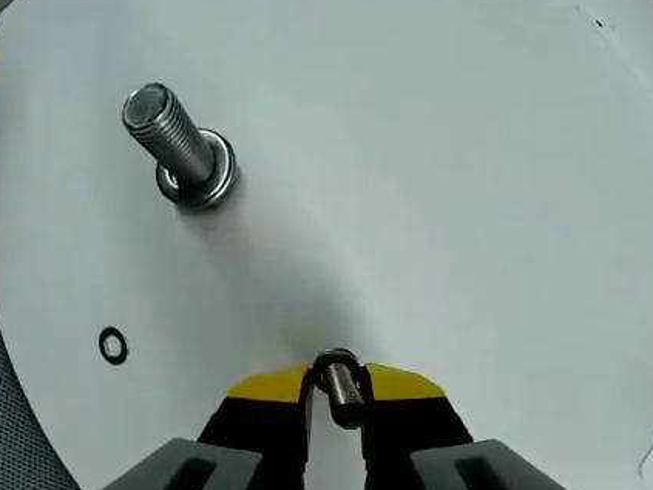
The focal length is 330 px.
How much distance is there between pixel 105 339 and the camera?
0.134m

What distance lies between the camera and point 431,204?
151 millimetres

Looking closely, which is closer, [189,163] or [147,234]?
[189,163]

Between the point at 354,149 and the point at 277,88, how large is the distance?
0.177ft

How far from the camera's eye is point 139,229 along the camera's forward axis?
143 mm

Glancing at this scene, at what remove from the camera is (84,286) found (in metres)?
0.137

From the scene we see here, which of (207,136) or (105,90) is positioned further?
(105,90)

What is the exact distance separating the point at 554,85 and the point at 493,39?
0.056 m

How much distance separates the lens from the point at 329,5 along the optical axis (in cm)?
17.0

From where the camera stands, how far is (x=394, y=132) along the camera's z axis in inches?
6.16

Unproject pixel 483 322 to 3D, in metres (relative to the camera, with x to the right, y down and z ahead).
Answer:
(0.077, 0.039, 0.143)

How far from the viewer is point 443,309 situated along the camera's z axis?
144 mm

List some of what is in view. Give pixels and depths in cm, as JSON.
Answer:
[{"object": "threaded stud", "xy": [175, 142], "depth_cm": 9.8}, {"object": "washer", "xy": [111, 345], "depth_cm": 13.3}, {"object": "small metal cylinder", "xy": [338, 385], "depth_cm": 11.4}]

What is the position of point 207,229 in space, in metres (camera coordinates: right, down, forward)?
(-0.055, -0.007, 0.145)

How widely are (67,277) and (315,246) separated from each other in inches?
5.47

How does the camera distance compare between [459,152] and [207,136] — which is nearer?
[207,136]

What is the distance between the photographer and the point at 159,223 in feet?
0.473

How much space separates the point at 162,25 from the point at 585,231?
30.7 cm
